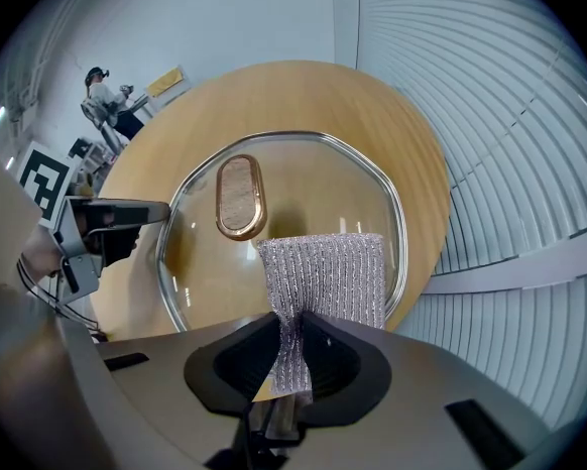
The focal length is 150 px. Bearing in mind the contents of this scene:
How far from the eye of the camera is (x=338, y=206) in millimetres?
164

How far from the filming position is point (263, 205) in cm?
9.7

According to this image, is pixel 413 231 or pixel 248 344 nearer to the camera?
pixel 248 344

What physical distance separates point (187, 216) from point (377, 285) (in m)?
0.24

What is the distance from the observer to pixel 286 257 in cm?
11.3

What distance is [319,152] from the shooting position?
0.19 m

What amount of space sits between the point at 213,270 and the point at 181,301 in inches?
2.41

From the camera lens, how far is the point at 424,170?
0.17 metres

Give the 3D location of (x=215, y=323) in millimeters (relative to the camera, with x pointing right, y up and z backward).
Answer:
(-85, -97, -141)

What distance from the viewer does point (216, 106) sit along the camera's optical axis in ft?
0.99

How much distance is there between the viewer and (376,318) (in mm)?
102

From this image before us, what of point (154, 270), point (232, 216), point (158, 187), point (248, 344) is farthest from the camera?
point (158, 187)

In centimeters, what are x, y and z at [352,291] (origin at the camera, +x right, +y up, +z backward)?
(4.4, -4.2, -10.6)

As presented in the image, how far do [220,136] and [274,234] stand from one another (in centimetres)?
23.4

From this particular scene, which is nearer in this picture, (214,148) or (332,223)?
(332,223)

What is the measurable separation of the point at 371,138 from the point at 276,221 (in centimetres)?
18.9

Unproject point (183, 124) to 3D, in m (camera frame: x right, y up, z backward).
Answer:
(-0.295, 0.301, -0.303)

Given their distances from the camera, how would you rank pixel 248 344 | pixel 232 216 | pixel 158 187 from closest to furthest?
pixel 248 344 < pixel 232 216 < pixel 158 187

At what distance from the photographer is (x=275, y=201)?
177mm

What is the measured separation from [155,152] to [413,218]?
0.54 meters

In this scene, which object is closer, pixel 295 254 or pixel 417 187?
pixel 295 254

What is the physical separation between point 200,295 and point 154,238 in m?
0.14

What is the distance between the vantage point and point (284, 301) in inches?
4.16
